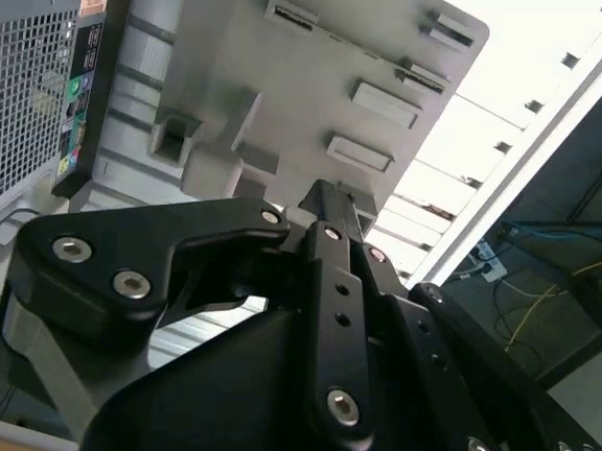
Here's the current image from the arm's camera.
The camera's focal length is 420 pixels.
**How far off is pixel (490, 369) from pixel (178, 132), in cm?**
30.4 cm.

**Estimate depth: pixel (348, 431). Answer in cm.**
6.2 cm.

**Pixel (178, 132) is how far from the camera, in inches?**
13.4 in.

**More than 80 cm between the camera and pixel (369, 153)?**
No.

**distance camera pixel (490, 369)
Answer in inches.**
4.0 in.

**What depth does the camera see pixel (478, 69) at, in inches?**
12.9 in.

